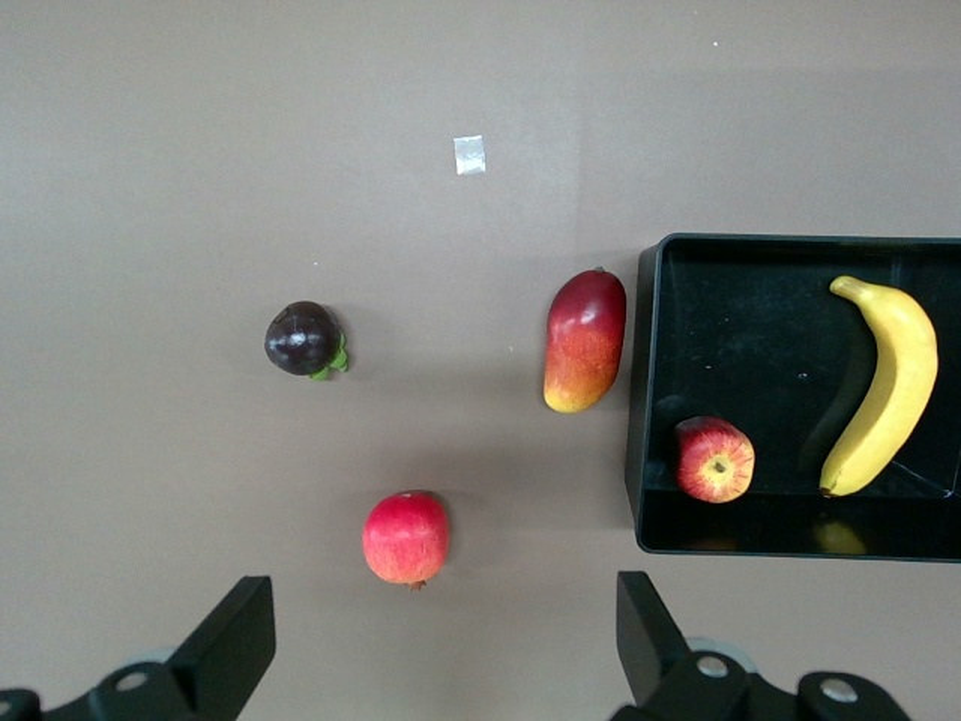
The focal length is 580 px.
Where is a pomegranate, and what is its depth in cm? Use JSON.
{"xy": [404, 538], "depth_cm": 48.7}
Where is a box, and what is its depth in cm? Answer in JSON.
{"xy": [766, 329], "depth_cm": 50.3}
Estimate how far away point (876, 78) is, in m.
0.461
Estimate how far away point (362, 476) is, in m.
0.547
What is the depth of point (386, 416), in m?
0.534
